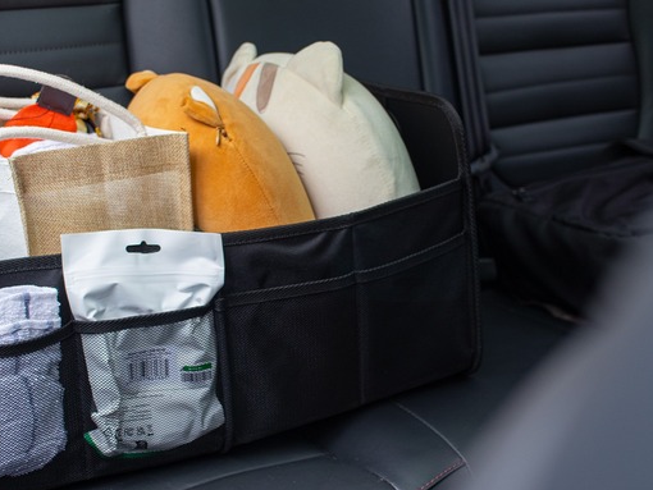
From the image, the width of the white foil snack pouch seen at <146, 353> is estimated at 14 centimetres.
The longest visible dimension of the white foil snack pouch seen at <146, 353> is 23 centimetres.
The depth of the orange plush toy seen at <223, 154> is 187 centimetres.
